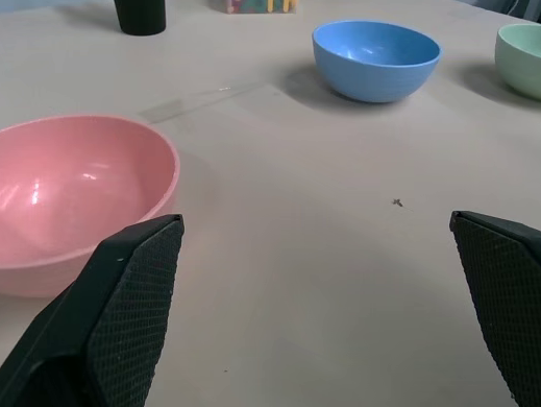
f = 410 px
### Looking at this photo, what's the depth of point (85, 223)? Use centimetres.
26.4 cm

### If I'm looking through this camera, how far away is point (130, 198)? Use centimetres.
27.9 cm

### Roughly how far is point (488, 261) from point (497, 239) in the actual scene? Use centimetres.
0.6 cm

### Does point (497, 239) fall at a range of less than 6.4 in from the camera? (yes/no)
yes

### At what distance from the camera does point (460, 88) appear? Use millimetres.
473 mm

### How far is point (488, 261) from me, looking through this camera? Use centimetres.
8.6 cm

